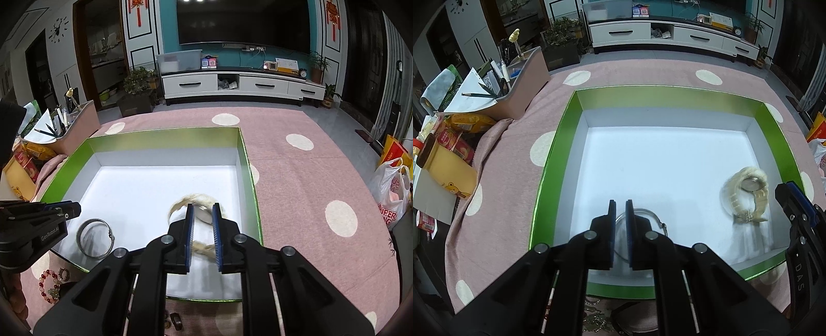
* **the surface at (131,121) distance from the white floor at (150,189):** 297 mm
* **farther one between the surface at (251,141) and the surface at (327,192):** the surface at (251,141)
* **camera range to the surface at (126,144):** 243 mm
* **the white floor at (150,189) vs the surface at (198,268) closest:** the surface at (198,268)
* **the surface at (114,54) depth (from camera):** 2632 mm
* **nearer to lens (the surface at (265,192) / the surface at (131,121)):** the surface at (265,192)
